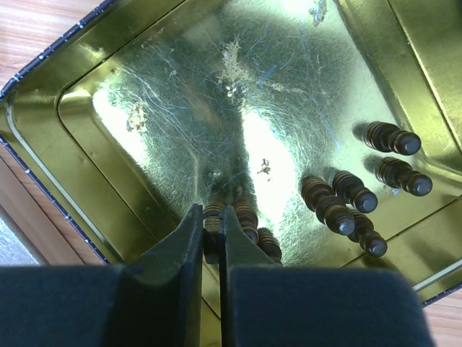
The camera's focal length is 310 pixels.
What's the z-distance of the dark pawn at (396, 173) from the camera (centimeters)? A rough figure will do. 16 centimeters
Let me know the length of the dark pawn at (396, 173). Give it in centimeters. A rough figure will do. 3 centimeters
